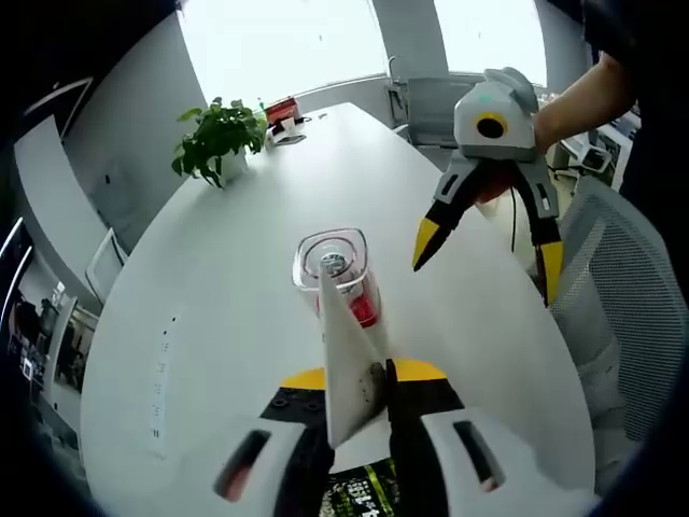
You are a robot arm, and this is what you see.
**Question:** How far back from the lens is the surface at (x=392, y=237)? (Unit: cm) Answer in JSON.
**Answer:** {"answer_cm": 35.2}

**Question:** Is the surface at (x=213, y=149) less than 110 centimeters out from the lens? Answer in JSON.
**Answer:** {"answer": true}

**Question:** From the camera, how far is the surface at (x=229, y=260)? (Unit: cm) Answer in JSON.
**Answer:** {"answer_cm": 41.3}

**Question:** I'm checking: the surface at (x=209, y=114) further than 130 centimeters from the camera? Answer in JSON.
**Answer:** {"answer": false}

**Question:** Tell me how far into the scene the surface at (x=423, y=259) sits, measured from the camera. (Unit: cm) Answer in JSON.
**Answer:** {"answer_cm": 20.7}

